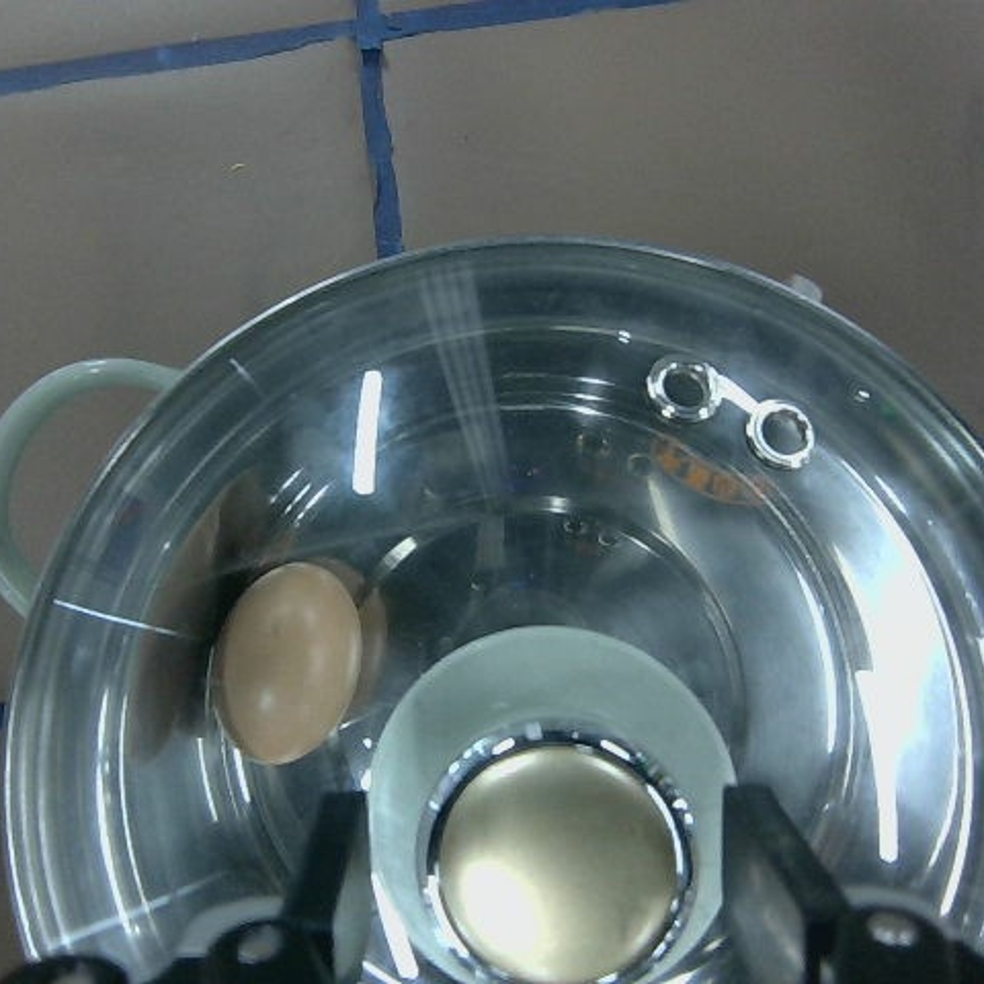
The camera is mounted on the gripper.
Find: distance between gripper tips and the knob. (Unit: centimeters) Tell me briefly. Roughly 1.0 cm.
